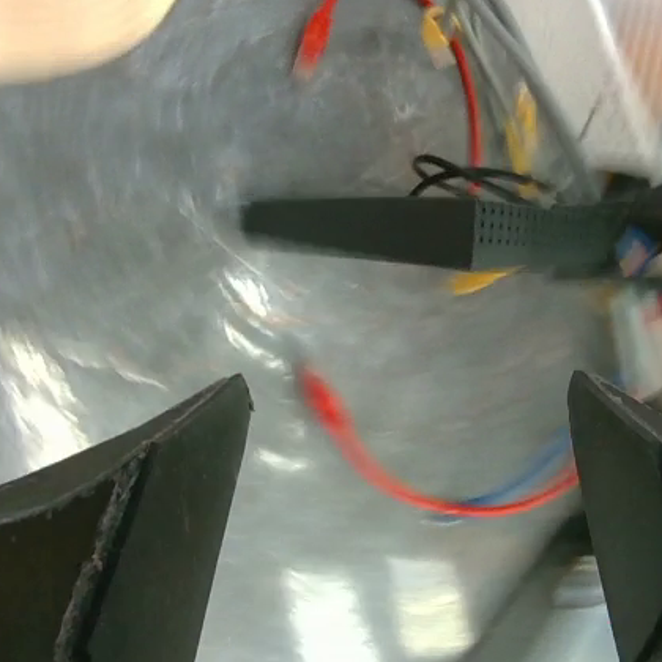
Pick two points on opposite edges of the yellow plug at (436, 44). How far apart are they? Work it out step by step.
Physical size ≈ 4.5 cm
Endpoints: (429, 9), (442, 69)
Size in pixels = √((442 − 429)² + (69 − 9)²) = 61 px
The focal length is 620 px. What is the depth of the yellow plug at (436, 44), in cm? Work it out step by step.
Distance = focal length × physical size ÷ size in pixels = 620 × 4.5 ÷ 61 = 45.7 cm
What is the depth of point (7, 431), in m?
0.240
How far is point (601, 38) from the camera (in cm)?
49.5
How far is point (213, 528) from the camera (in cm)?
12.0
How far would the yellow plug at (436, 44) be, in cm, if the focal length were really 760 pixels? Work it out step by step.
Distance = focal length × physical size ÷ size in pixels = 760 × 4.5 ÷ 61 = 56.1 cm
